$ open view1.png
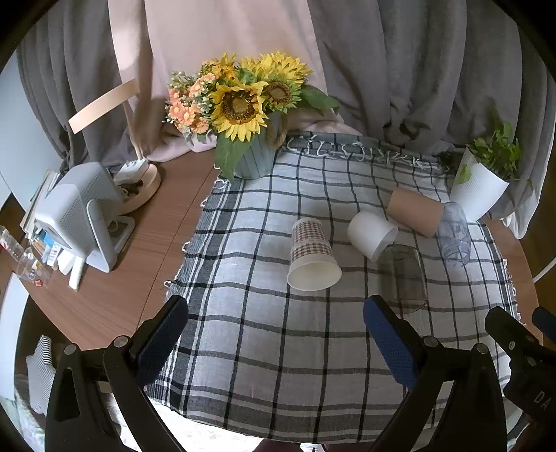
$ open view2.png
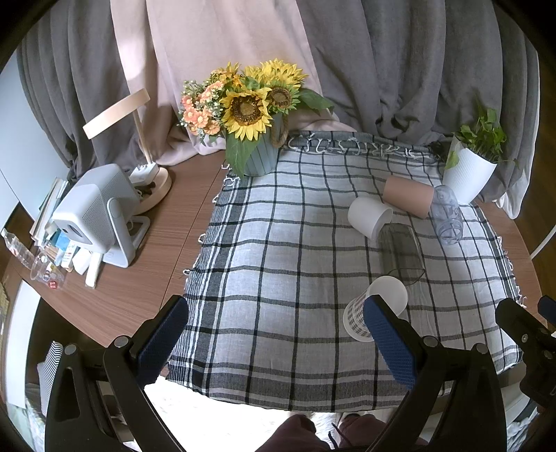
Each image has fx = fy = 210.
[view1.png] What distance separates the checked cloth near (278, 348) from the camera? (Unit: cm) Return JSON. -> {"result_cm": 25.8}
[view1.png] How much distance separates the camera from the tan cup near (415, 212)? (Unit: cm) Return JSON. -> {"result_cm": 32.8}
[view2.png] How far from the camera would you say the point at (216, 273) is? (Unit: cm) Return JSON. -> {"result_cm": 35.5}
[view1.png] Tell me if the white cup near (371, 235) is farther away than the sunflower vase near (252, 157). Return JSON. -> {"result": false}
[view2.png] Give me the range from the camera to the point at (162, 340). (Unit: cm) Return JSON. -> {"result_cm": 7.5}
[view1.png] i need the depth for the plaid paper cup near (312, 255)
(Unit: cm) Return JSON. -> {"result_cm": 26.6}
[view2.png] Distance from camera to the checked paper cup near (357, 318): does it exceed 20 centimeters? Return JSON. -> {"result": true}
